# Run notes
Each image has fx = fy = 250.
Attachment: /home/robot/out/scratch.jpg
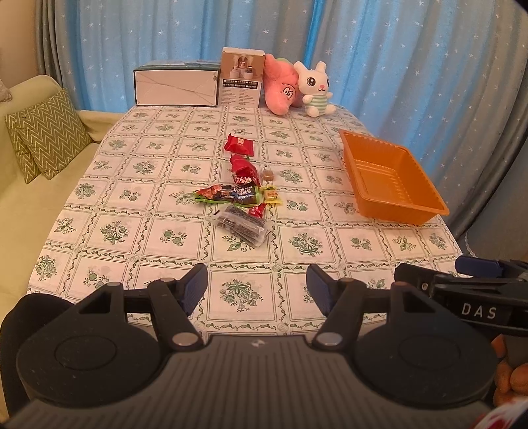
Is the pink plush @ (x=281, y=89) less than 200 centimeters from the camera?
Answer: yes
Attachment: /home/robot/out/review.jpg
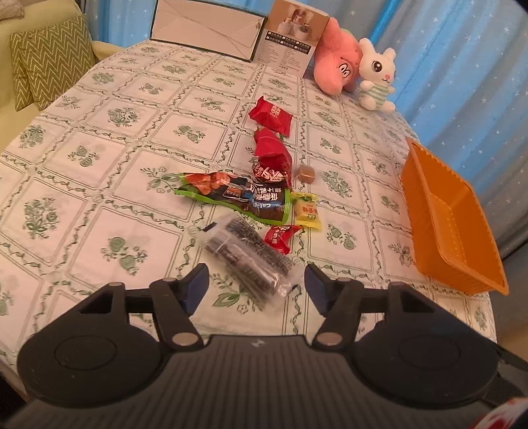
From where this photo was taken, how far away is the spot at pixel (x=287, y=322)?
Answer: 18.8 centimeters.
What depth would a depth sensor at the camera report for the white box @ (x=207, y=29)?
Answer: Close to 45.3 centimeters.
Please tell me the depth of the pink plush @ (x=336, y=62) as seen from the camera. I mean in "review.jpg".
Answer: Its depth is about 50.0 centimeters.
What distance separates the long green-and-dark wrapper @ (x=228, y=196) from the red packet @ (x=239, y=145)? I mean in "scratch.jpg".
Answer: Around 16.2 centimeters, point to point.
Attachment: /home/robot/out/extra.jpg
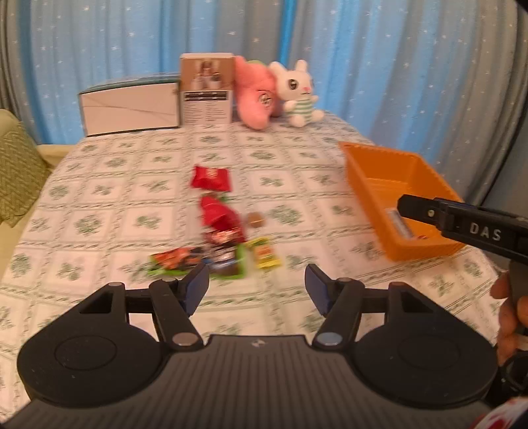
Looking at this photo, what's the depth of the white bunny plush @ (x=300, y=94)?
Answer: It's 58.8 centimeters away.
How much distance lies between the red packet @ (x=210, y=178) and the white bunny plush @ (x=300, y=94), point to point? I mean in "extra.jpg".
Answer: approx 37.3 centimeters
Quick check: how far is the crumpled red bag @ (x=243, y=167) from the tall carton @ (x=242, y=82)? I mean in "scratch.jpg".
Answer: It's about 40.9 centimeters.
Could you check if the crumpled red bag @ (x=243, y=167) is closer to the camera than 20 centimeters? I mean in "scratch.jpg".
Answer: no
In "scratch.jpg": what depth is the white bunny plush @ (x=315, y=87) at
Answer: The camera is 69.3 centimeters from the white bunny plush @ (x=315, y=87).
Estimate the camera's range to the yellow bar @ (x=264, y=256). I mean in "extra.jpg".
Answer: About 29.0 centimeters.
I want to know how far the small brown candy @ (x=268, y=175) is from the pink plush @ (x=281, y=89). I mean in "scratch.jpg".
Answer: About 39.7 centimeters, straight-line.
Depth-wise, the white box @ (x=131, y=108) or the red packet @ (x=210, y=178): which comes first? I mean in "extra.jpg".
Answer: Pretty sure it's the red packet.
